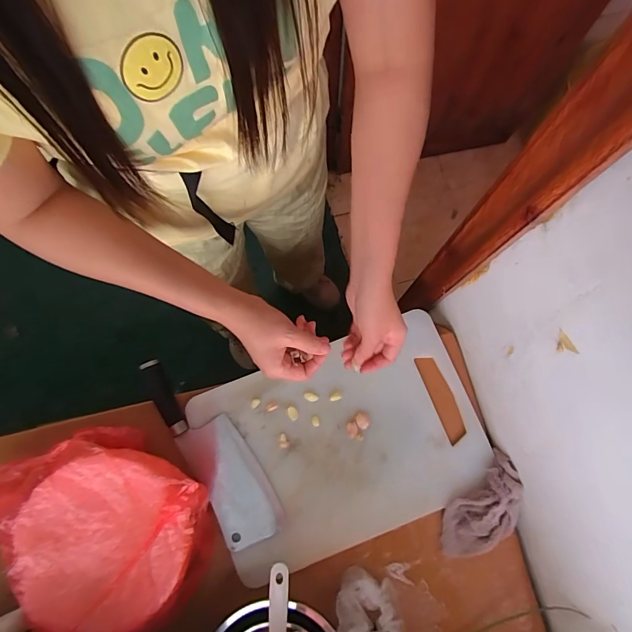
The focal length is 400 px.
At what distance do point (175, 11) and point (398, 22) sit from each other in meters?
0.206

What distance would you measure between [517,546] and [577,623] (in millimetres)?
105

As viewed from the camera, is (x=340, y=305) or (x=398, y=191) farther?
(x=340, y=305)

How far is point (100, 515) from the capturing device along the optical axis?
48.1 cm

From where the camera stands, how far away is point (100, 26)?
0.705 ft

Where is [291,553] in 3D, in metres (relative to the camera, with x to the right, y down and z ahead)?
(-0.032, 0.315, 0.525)

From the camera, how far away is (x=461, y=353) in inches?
23.29

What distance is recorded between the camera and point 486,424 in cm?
56.6

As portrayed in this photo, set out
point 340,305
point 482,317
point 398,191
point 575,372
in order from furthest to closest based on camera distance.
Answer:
point 340,305
point 482,317
point 398,191
point 575,372

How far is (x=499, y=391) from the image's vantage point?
508mm

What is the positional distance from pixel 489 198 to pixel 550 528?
1.275 feet

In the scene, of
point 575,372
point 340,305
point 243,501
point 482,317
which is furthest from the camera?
point 340,305

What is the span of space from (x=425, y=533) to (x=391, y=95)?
56.4cm

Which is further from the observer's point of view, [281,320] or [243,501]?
[243,501]

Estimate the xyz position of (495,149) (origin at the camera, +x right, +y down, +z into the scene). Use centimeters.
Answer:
(72.5, -67.5, 159.9)

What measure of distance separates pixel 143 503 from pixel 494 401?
462mm

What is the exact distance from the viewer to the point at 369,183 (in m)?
0.417

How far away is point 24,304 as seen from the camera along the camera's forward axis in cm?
170.0

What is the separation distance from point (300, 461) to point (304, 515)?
70 mm

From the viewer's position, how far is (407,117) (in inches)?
15.40

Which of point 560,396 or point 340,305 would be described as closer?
point 560,396

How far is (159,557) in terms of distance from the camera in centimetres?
46.3

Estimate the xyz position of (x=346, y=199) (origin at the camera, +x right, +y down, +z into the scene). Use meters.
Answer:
(0.117, -0.454, 1.538)
